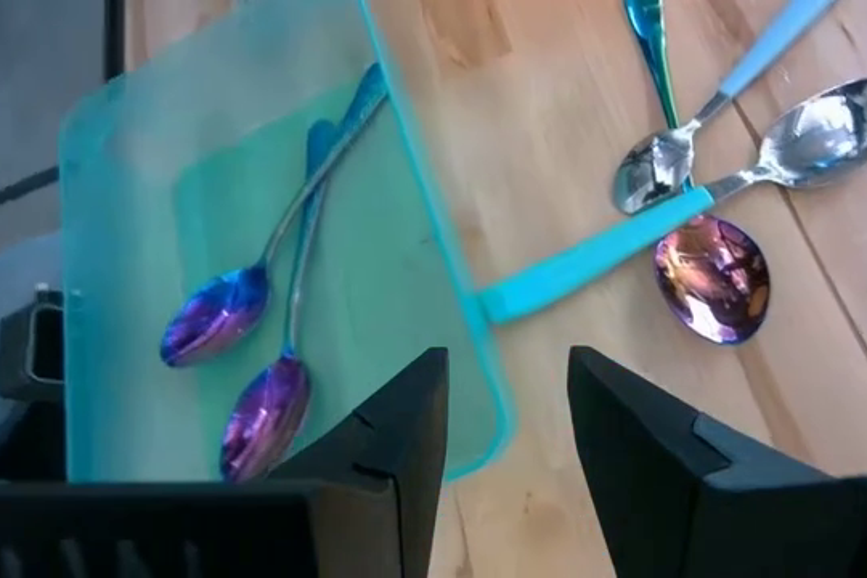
As the wrist camera sees it, which direction, left or right, takes the gripper away from contact with the silver spoon at pixel <838, 127>?
[a] right
[b] left
[b]
Keeping the iridescent purple spoon at pixel <219, 315> visible while masking the silver spoon at pixel <838, 127>, from which side of the image should a card slide in: left or right?
[a] left
[b] right
[b]
Measuring in pixels up from the bottom edge of the photo, is the teal handle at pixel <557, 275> at a greater height than the silver spoon at pixel <838, 127>?
[a] yes
[b] no
[b]
Going by the picture, should the teal bin at pixel <182, 142> be shifted right or left to make it more off-centre?
[a] right
[b] left
[b]
Reading the photo as a north-up map, which of the silver spoon at pixel <838, 127> or the iridescent purple spoon at pixel <219, 315> would you reach first when walking in from its northern edge?
[a] the iridescent purple spoon
[b] the silver spoon
[b]
To start with the rightmost of the two items in the image, which should the arm pick up, the teal handle or the iridescent purple spoon at pixel <219, 315>?
[a] the teal handle
[b] the iridescent purple spoon
[a]
